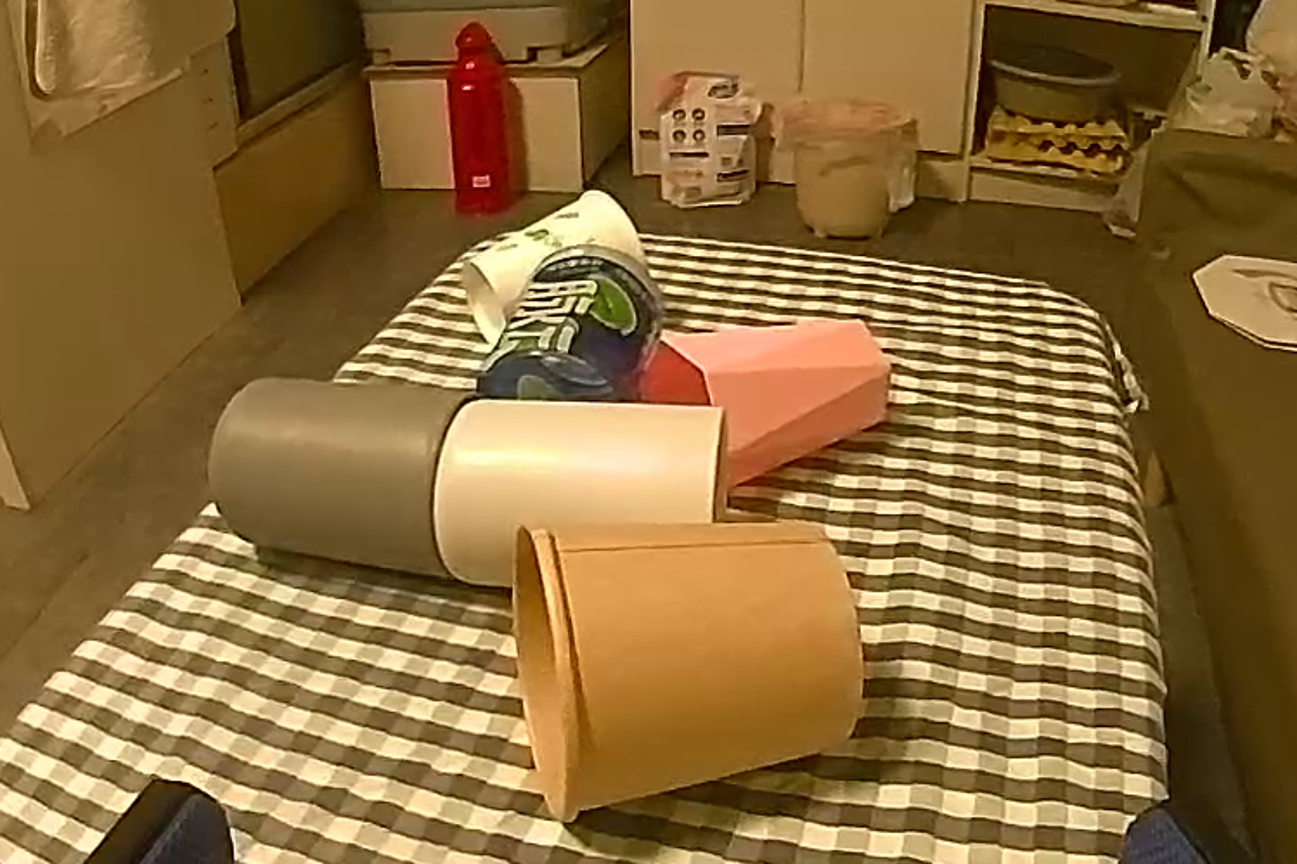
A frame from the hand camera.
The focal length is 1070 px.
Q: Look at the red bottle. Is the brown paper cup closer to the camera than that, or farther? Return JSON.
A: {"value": "closer"}
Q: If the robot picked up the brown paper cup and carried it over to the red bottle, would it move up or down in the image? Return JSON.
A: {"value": "up"}
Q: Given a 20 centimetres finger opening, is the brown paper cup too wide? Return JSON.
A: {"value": false}
